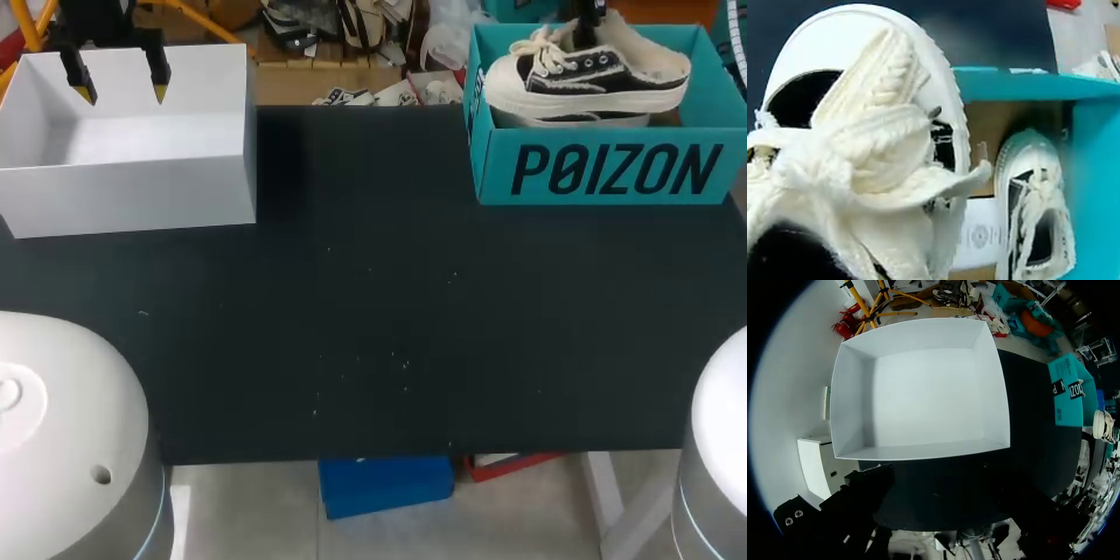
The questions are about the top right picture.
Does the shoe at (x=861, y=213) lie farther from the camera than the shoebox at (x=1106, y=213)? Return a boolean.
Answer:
false
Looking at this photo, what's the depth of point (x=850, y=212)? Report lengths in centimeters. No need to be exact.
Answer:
6cm
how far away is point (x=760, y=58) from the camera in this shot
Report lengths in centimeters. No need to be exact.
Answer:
32cm
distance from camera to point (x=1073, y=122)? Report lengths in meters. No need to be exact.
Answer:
0.34m
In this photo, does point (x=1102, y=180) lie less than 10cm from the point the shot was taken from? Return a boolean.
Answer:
false
